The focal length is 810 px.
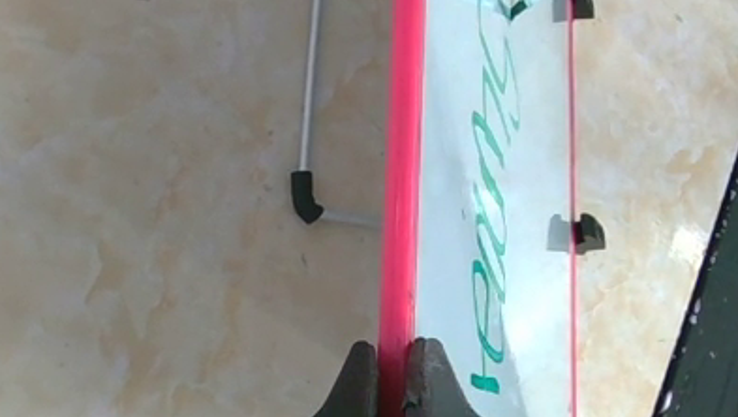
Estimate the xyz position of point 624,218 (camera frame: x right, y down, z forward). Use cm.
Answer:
(15.8, 0.7, 49.7)

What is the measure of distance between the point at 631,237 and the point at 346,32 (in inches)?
8.45

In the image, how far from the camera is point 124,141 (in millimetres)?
371

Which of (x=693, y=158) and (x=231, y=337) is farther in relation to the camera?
(x=693, y=158)

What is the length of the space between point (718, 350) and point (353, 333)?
0.255 metres

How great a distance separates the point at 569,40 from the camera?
0.491 m

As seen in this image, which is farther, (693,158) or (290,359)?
(693,158)

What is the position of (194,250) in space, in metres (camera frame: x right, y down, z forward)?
(-0.079, 0.020, 0.373)

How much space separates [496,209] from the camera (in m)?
0.235

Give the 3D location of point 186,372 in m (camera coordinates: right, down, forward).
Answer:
(-0.080, 0.073, 0.358)

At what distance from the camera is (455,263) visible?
19.3cm

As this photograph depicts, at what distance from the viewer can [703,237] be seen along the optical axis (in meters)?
0.525

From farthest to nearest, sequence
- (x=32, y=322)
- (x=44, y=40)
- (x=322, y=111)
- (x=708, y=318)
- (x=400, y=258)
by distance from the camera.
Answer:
(x=708, y=318) → (x=322, y=111) → (x=44, y=40) → (x=32, y=322) → (x=400, y=258)

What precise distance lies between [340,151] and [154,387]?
0.149 m

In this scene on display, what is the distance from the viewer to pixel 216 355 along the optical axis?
36.5cm

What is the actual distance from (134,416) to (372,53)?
0.222 metres

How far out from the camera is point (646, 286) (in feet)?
1.619

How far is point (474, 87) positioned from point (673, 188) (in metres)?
0.351

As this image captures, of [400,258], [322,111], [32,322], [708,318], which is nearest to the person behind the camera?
[400,258]

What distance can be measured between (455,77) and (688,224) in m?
0.375

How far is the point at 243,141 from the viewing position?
396 mm

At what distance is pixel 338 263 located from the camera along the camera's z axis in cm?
40.3
